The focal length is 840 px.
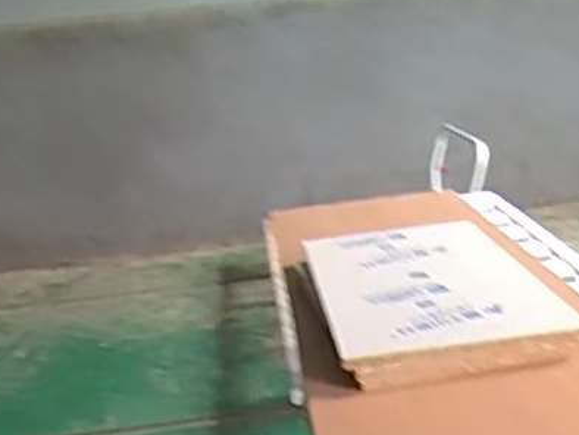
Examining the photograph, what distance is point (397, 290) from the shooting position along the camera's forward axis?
1680 mm

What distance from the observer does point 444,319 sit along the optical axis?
1537mm

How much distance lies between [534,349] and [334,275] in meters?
0.516

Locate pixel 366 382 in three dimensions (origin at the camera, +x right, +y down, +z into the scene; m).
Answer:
(0.128, 0.274, 1.368)

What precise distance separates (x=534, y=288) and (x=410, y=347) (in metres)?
0.282

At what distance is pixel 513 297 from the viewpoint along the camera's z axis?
1.563 m

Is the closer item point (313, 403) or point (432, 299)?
point (313, 403)

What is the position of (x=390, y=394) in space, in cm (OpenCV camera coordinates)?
(16.4, 28.8, 134.4)

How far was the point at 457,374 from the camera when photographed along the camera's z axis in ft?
4.553

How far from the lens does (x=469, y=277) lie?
5.562 ft

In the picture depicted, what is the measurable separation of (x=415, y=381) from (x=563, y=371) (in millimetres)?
247

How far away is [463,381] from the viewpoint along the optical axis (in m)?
1.368

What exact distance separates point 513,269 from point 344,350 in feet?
1.485

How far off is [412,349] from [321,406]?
21.4 cm

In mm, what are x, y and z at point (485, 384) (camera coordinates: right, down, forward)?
(323, 275, 1358)

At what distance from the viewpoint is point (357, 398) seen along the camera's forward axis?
133.6 cm

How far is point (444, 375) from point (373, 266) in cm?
47.8

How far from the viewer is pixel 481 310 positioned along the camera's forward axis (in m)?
1.547

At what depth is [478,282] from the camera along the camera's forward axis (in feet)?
5.452
